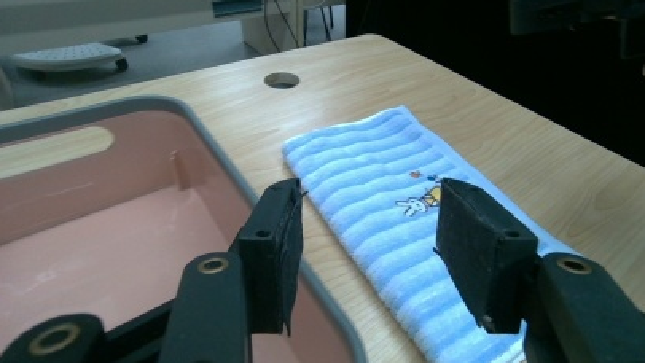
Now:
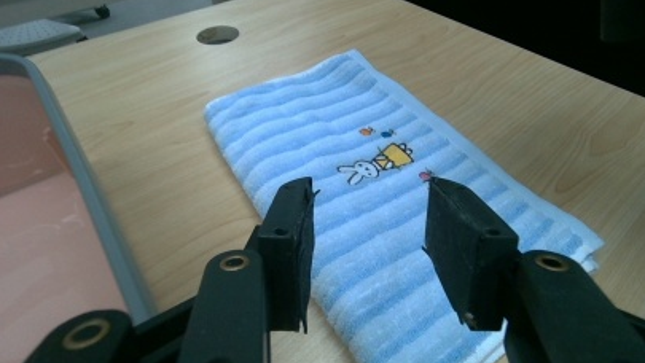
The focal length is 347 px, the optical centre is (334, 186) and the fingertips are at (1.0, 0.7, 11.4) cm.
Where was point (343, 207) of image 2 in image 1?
[403, 233]
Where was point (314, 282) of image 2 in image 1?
[385, 288]
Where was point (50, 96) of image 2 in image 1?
[206, 130]
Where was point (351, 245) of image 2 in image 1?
[412, 262]
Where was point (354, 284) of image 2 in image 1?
[417, 291]
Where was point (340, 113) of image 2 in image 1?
[393, 158]
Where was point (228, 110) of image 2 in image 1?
[303, 147]
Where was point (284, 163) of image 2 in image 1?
[353, 194]
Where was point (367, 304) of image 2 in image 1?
[428, 306]
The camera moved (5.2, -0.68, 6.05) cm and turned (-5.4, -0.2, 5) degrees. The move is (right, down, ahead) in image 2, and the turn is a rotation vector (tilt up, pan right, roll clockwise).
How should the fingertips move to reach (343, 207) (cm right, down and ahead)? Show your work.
Same point in image 1: (403, 233)
Lens distortion: small
Corrected for the turn = (403, 233) rotated by (5.4, 0.2, -5) degrees = (406, 194)
Disparity in x = 406 - 343 = 63 px
Pixels from centre = 406 - 334 = 72 px
Depth = (focal length × move right - pixels from centre × move ahead) / disparity = (347 × 5.2 - 72 × 6.05) / 63 = (1804.4 - 435.6) / 63 = 1368.8 / 63 = 21.7 cm
Right of the camera = (x - centre x) × depth / focal length = (343 - 334) × 21.7 / 347 = 0.6 cm
Down from the camera = (y - centre y) × depth / focal length = (207 - 186) × 21.7 / 347 = 1.3 cm
From the fingertips = (right, down, depth) - fingertips = (0.6, 1.3, 21.7) - (1.0, 0.7, 11.4) = (-0.4, 0.6, 10.3) cm
Between the fingers? no
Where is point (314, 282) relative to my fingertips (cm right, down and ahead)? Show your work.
Same point in image 1: (385, 288)
Lens distortion: small
Corrected for the turn = (385, 288) rotated by (5.4, 0.2, -5) degrees = (392, 249)
Disparity in x = 392 - 314 = 78 px
Pixels from centre = 392 - 334 = 58 px
Depth = (focal length × move right - pixels from centre × move ahead) / disparity = (347 × 5.2 - 58 × 6.05) / 78 = (1804.4 - 350.9) / 78 = 1453.5 / 78 = 18.6 cm
Right of the camera = (x - centre x) × depth / focal length = (314 - 334) × 18.6 / 347 = -1.1 cm
Down from the camera = (y - centre y) × depth / focal length = (282 - 186) × 18.6 / 347 = 5.1 cm
From the fingertips = (right, down, depth) - fingertips = (-1.1, 5.1, 18.6) - (1.0, 0.7, 11.4) = (-2.1, 4.4, 7.2) cm
Between the fingers? no
